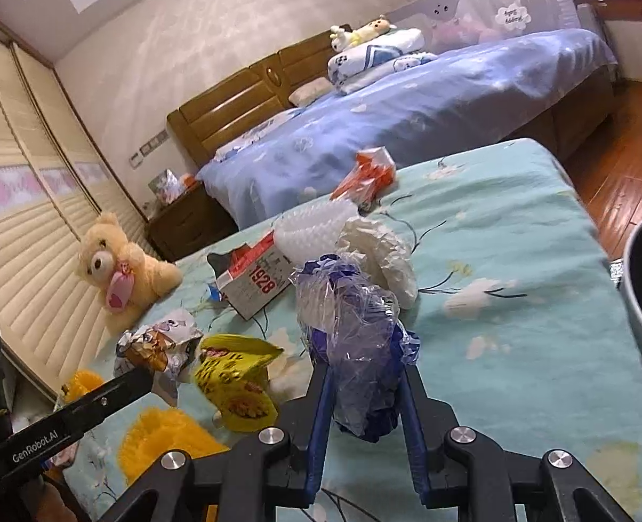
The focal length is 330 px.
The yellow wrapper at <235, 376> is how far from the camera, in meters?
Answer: about 0.19 metres
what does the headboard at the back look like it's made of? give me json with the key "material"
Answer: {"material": "wood"}
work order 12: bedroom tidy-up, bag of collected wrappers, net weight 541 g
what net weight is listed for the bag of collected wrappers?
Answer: the listed net weight is 541 g.
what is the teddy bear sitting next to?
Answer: the teddy bear is next to the cream-coloured slatted closet doors.
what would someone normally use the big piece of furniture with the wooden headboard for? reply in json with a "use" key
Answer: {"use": "sleeping"}
